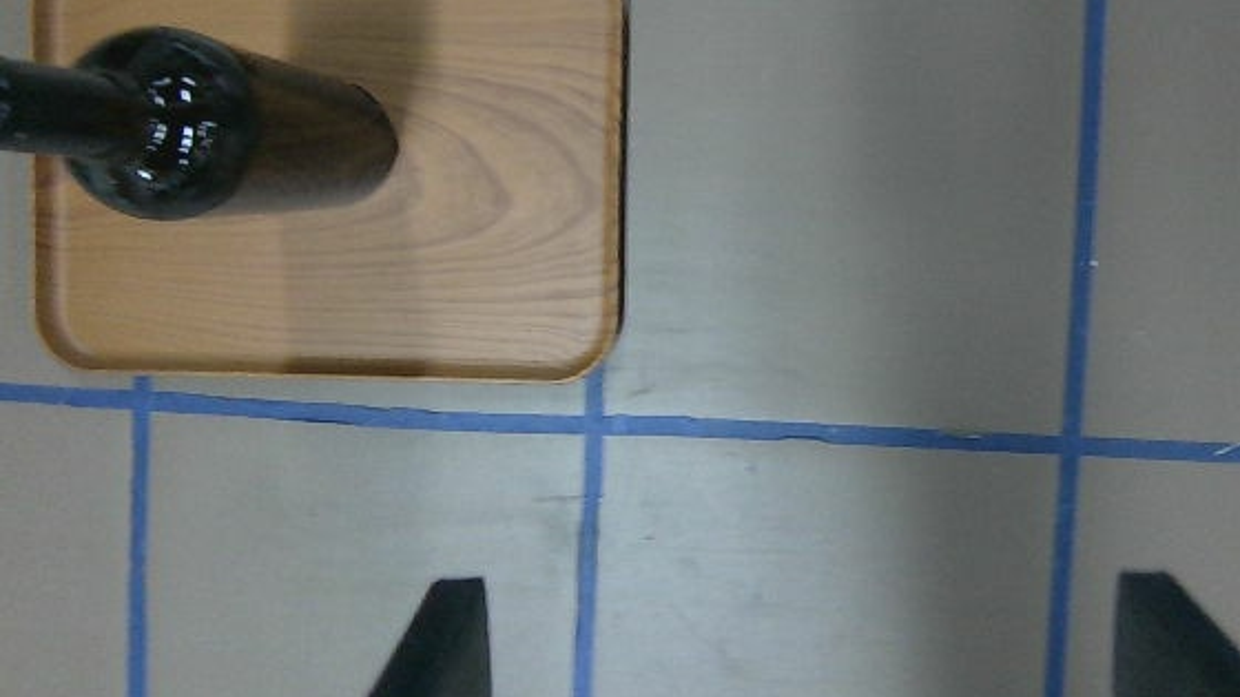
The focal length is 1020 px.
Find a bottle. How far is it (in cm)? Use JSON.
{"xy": [173, 127], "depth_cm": 35.3}
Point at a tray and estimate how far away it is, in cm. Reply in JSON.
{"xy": [474, 271], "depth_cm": 52.8}
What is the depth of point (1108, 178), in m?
0.51
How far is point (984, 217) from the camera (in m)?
0.52
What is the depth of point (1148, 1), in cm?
50.6
